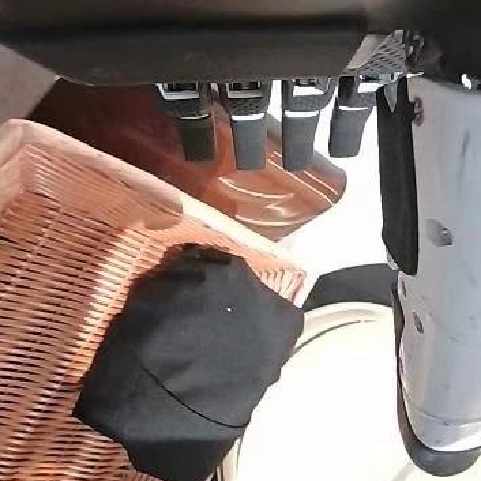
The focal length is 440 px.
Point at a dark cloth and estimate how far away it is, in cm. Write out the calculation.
Position in the image: (192, 353)
Endpoints: (128, 453), (247, 267)
Size in pixels = sqrt((247 - 128)**2 + (453 - 267)**2) = 221 px
Physical size ~ 12.7 cm
Depth = focal length * physical size / size in pixels = 440 * 12.7 / 221 = 25.3 cm
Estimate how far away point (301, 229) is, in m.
0.428
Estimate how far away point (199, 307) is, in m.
0.266
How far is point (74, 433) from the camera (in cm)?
30.0
